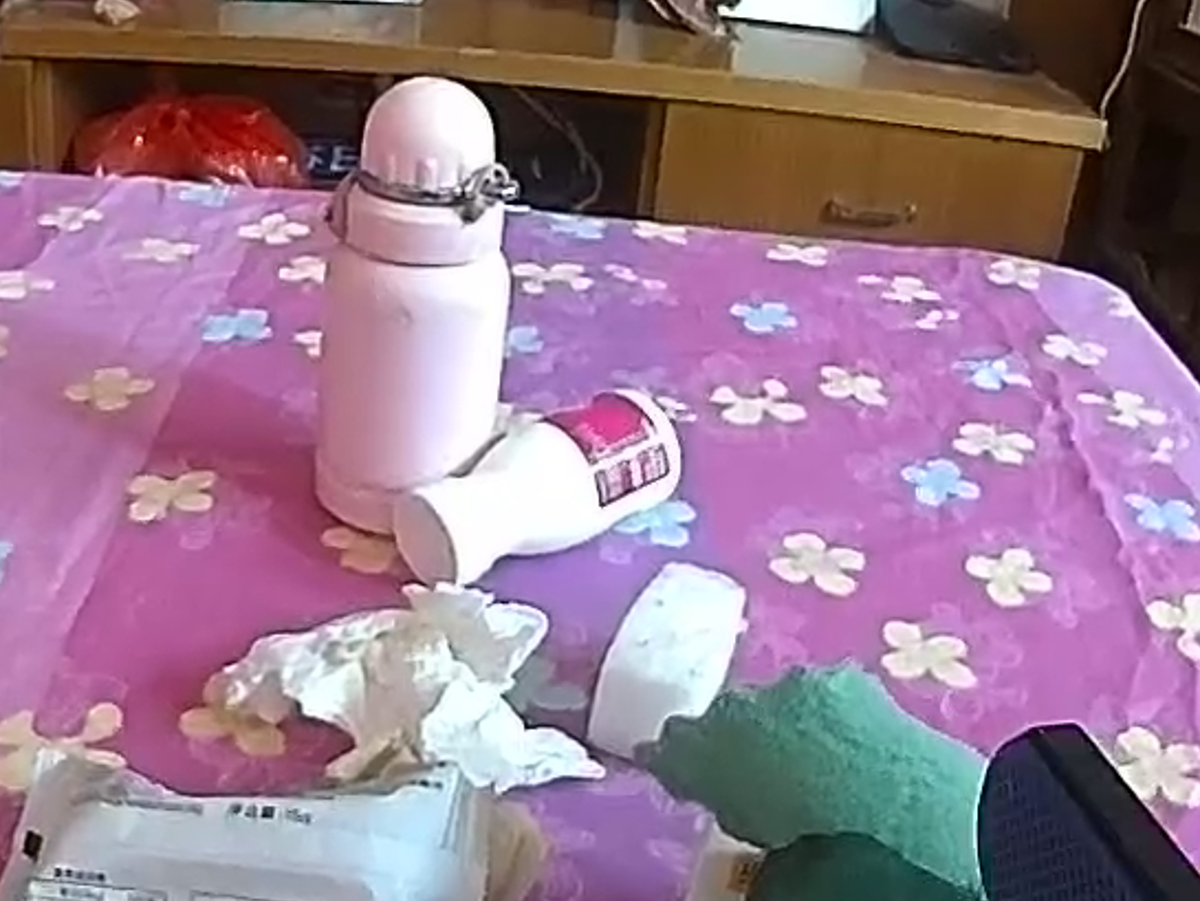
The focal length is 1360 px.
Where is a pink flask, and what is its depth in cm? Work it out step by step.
Location: (410, 333)
Edges: (400, 494), (436, 77)
Size in the image = sqrt((436 - 400)^2 + (494 - 77)^2) = 419 px
Actual size: about 15.0 cm
Depth = focal length * actual size / size in the image = 1360 * 15.0 / 419 = 48.7 cm
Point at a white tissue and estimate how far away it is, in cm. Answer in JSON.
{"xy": [410, 681], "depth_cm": 39.2}
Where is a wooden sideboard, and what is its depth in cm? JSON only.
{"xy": [802, 135], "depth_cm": 147.5}
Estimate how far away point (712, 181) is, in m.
1.506
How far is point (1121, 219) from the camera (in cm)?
167.0
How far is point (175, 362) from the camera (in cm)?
63.4
